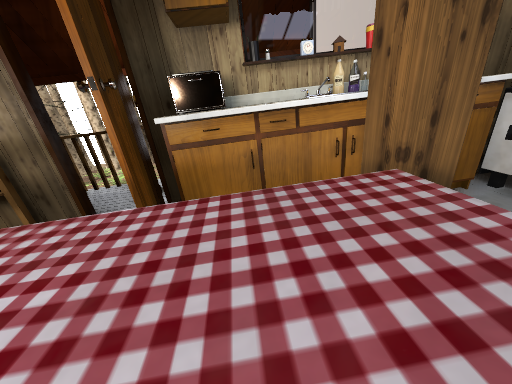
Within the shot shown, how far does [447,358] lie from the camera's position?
0.399ft

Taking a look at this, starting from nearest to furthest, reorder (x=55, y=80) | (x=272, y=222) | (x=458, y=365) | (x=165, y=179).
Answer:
(x=458, y=365), (x=272, y=222), (x=165, y=179), (x=55, y=80)

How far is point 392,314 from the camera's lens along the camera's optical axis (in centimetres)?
14.9

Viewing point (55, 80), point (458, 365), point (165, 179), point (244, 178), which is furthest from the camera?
point (55, 80)

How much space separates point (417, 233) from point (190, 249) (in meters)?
0.26

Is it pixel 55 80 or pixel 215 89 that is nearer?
pixel 215 89

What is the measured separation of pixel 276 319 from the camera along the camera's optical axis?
0.15 m

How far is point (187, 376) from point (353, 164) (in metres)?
1.67

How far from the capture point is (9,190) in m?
1.85

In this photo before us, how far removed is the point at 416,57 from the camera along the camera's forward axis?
1.266 ft

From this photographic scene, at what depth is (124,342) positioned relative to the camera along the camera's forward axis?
15.3 cm

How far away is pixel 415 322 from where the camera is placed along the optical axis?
142 mm

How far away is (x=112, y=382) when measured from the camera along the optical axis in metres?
0.13

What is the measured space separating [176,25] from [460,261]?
6.779 feet

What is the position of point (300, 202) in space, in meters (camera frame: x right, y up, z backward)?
(0.070, -0.017, -0.325)

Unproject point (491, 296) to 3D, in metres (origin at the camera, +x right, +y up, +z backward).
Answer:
(0.175, -0.078, -0.153)

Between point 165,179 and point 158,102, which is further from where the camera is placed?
point 165,179

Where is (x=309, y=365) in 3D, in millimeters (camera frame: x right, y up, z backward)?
(33, -107, -126)

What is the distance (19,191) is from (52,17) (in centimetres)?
179.1

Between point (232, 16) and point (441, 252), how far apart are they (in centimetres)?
205.9

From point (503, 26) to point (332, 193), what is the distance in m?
3.02

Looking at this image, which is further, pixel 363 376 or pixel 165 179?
pixel 165 179

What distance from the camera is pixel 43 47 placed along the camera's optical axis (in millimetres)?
2326
